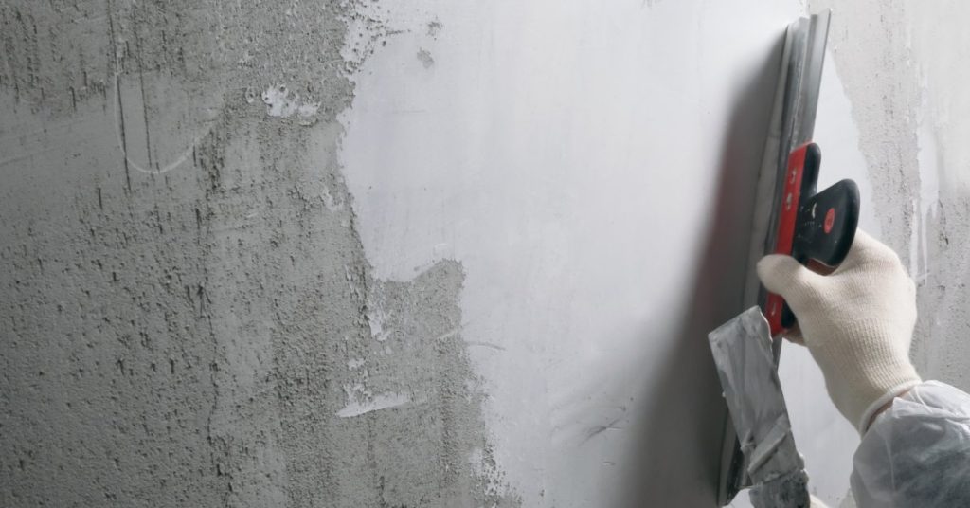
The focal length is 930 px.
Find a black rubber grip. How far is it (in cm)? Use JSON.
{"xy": [824, 230], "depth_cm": 70.7}
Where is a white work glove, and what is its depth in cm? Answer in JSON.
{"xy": [853, 322], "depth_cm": 70.0}
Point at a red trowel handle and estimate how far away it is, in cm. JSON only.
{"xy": [812, 225], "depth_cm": 73.0}
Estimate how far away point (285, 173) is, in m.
0.651
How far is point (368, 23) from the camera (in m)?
0.663
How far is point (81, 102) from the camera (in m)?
0.591
